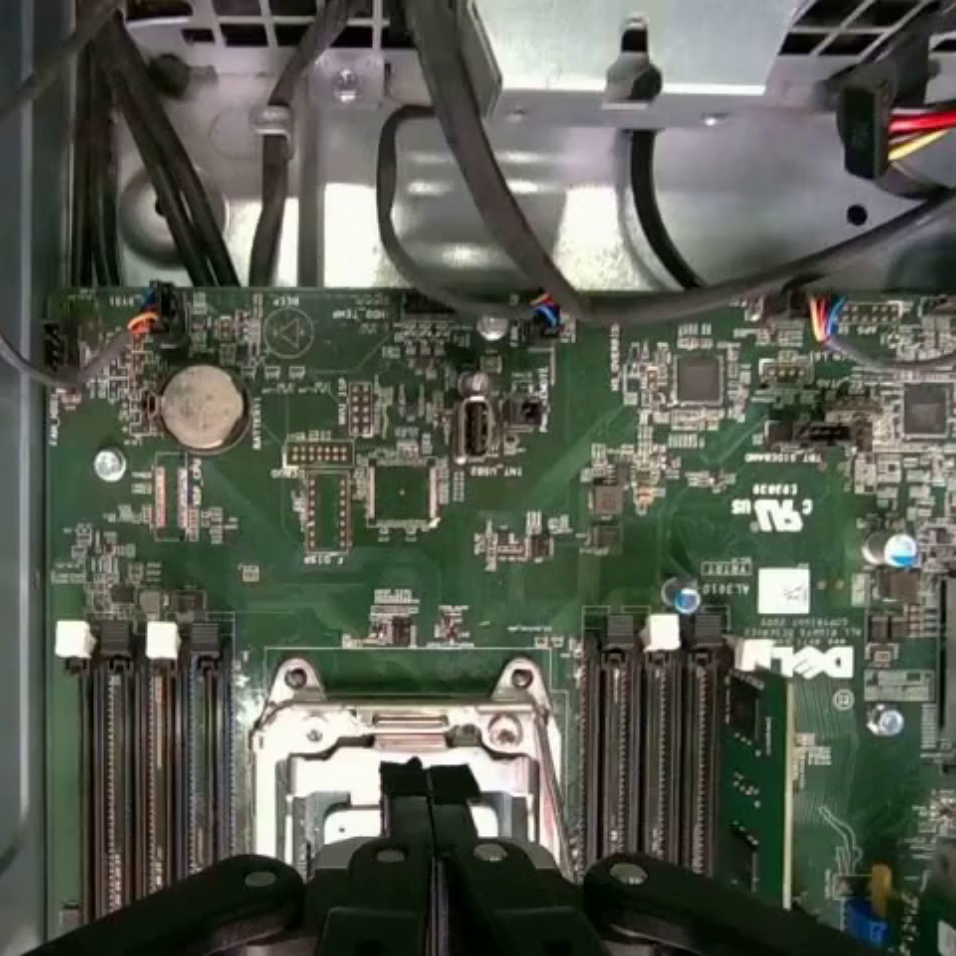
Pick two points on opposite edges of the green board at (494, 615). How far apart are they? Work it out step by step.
True size ≈ 22.5 cm
Edge pixels: (48, 607), (940, 623)
Apparent size = √((940 − 48)² + (623 − 607)²) = 892 px
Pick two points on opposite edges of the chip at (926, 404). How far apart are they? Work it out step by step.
True size ≈ 1.3 cm
Edge pixels: (926, 383), (926, 435)
Apparent size = 435 − 383 = 52 px
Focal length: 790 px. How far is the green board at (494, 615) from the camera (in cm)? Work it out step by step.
Distance from the camera = focal length × true size / apparent size = 790 × 22.5 / 892 = 19.9 cm
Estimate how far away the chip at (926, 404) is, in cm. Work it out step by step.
Distance from the camera = focal length × true size / apparent size = 790 × 1.3 / 52 = 19.8 cm
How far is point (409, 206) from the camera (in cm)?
20.9
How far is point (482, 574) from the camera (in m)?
0.196
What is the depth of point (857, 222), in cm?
21.1
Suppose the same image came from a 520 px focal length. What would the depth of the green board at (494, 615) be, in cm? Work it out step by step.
Distance from the camera = focal length × true size / apparent size = 520 × 22.5 / 892 = 13.1 cm
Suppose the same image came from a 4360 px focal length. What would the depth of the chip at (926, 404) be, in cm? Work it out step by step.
Distance from the camera = focal length × true size / apparent size = 4360 × 1.3 / 52 = 109.0 cm
